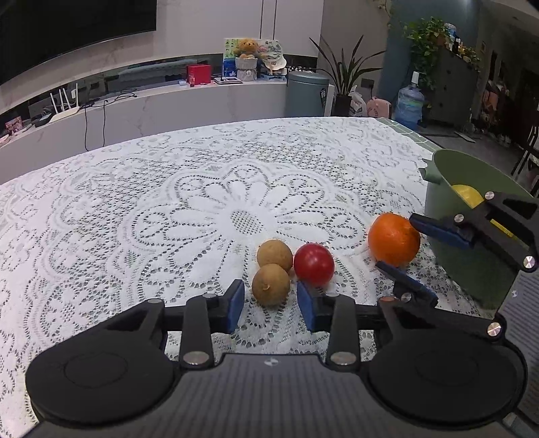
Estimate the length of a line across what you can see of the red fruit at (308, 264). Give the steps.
Real span ≈ 3.1 cm
Endpoints: (293, 262), (334, 269)
Apparent span = sqrt((334 - 293)^2 + (269 - 262)^2) = 42 px
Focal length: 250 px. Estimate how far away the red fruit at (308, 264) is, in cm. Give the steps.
Distance from the camera = focal length * real span / apparent span = 250 * 3.1 / 42 = 18.5 cm
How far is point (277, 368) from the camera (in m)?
0.05
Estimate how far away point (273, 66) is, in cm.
147.2
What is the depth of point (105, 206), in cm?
24.2
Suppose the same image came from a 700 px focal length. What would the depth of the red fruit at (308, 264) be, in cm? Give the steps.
Distance from the camera = focal length * real span / apparent span = 700 * 3.1 / 42 = 51.7 cm
